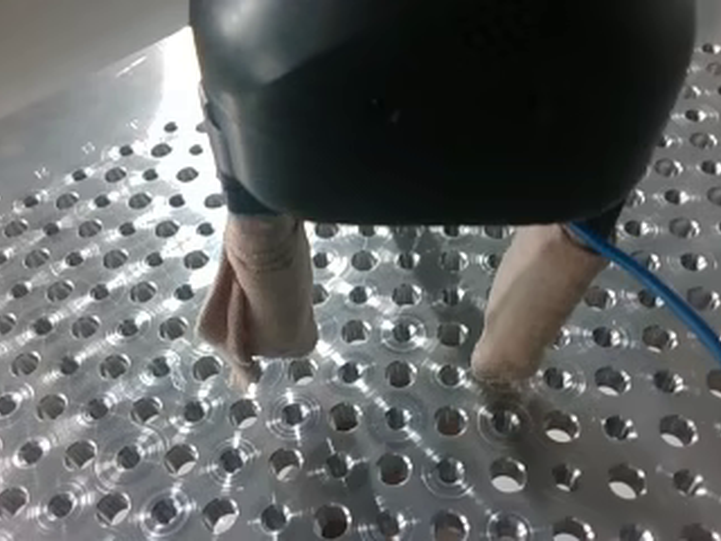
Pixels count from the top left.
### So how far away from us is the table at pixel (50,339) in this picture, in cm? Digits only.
21.3

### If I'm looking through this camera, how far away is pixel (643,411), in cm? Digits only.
17.6

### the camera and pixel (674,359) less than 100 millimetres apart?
No.

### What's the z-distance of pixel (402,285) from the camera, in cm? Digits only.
21.2

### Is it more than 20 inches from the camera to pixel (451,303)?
No.

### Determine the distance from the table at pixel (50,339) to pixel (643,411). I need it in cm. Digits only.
17.4

